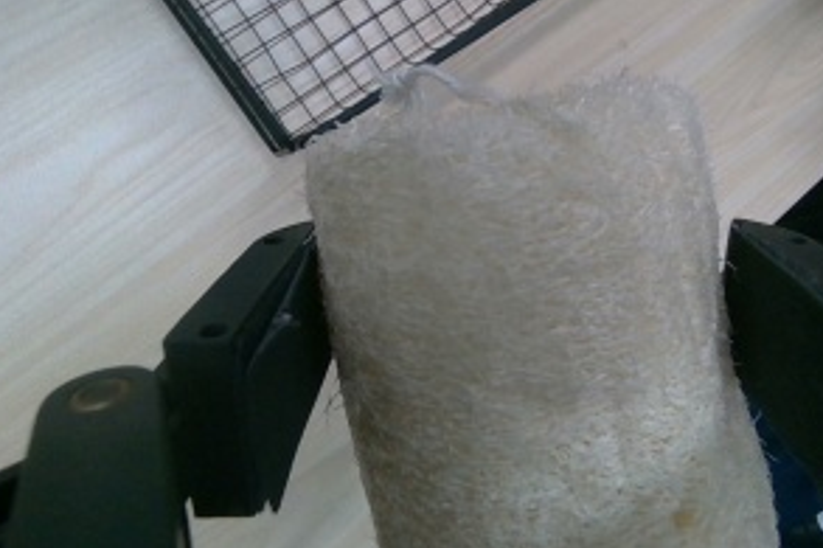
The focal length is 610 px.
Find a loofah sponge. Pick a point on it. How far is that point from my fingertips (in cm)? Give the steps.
Where the fingertips would meet: at (521, 262), depth ≈ 11.4 cm
Loofah sponge: at (535, 335), depth ≈ 7.6 cm
Forward = object depth - fingertip depth = 7.6 - 11.4 = -3.8 cm
Right of the fingertips ≈ -0.1 cm
Down from the fingertips ≈ 0.7 cm
Total distance = √(forward² + right² + down²) = √((-3.8)² + (-0.1)² + 0.7²) = 3.9 cm
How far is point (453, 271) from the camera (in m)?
0.08
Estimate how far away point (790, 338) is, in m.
0.08
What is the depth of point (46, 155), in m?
0.24
